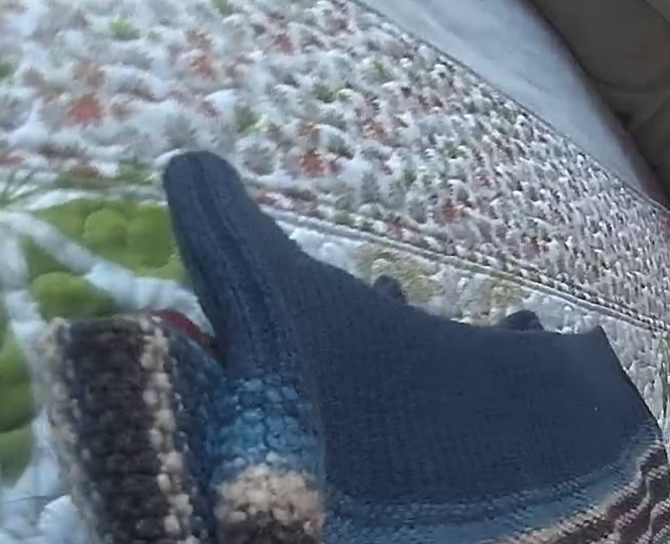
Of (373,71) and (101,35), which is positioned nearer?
(101,35)

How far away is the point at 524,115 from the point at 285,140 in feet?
0.92

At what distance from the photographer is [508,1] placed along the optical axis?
1.822 ft

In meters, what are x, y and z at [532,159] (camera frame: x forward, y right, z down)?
(0.449, 0.150, -0.089)

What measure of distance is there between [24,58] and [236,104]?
88mm

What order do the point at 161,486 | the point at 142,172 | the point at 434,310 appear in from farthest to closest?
the point at 434,310, the point at 142,172, the point at 161,486

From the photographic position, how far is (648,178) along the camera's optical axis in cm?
69.8

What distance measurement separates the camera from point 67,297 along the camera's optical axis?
166mm

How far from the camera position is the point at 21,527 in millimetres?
133

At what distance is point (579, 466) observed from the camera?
0.32 m

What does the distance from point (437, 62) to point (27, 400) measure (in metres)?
0.34

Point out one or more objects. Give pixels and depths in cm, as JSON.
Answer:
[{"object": "small striped knitted sweater", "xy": [437, 448], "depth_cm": 22.9}]

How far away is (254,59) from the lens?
26.5 cm

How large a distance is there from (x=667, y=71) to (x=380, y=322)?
0.61 meters

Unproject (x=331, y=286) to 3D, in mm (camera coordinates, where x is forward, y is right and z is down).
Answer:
(230, -1, 5)

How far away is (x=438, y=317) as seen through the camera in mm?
274

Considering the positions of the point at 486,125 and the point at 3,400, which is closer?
the point at 3,400

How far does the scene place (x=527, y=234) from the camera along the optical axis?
0.40 m
